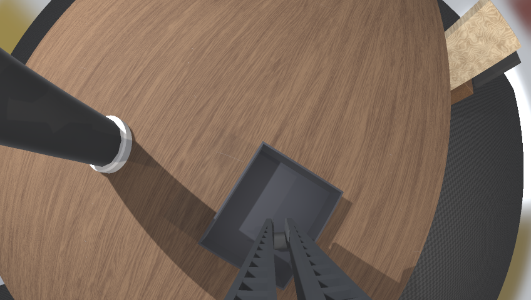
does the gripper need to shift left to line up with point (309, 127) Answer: no
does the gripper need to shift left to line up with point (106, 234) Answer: yes
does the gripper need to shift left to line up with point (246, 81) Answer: yes
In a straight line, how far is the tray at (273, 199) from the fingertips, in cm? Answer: 10.3 centimetres
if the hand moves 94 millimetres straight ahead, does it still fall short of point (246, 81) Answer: yes
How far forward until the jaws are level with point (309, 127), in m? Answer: 0.134 metres
